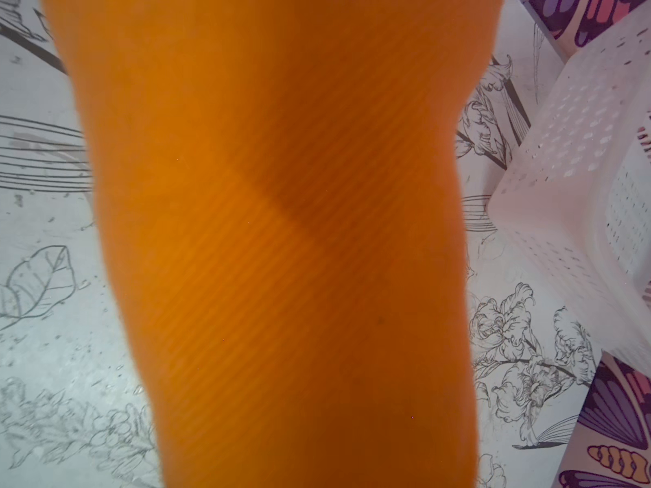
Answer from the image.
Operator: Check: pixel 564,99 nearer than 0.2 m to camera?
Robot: no
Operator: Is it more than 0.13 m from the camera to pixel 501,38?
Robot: yes
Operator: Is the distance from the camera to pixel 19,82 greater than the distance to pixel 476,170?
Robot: no
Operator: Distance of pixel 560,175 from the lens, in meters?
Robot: 0.191 m
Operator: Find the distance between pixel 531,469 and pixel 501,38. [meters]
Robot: 0.449 m
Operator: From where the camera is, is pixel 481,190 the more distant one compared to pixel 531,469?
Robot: no
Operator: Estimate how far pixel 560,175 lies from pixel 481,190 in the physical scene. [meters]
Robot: 0.075 m
